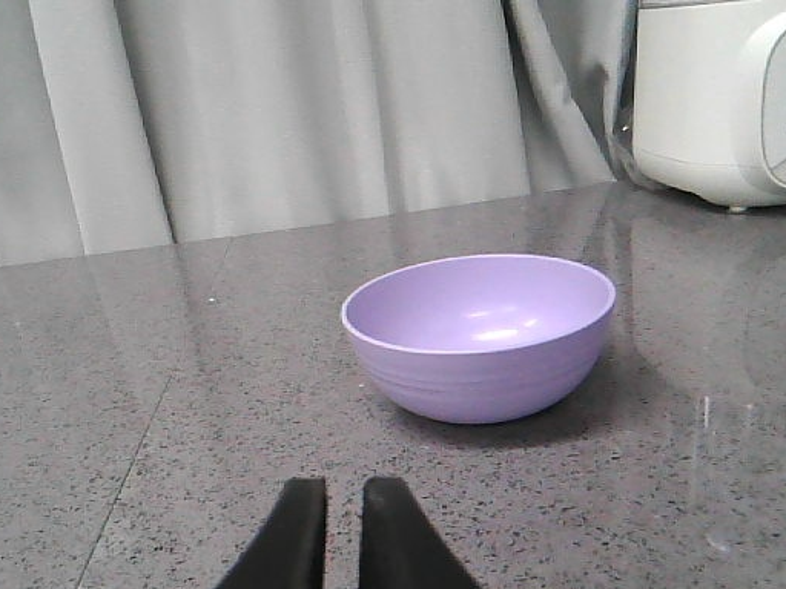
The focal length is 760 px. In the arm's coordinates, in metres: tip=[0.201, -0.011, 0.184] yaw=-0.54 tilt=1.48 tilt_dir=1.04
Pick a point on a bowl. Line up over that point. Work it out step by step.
Bowl: pixel (467, 338)
Spot straight below the gripper: (345, 533)
Gap right in the picture ~ 0.065 m
Gap up in the picture ~ 0.291 m
Picture right, in the arm's axes = (cos(yaw), sin(yaw)) = (cos(-0.54), sin(-0.54)) = (0.858, -0.514)
Picture up, in the arm's axes = (-sin(yaw), cos(yaw)) = (0.514, 0.858)
Move = gap right * picture right + gap up * picture up = 0.065 * (0.858, -0.514) + 0.291 * (0.514, 0.858) = (0.205, 0.216) m
New position = tip + move = (0.201, -0.011) + (0.205, 0.216) = (0.406, 0.205) m
Length of the move = sqrt(0.205**2 + 0.216**2) = 0.298 m
Already lined up (within 0.02 m)? 0.298 >= 0.02, so no
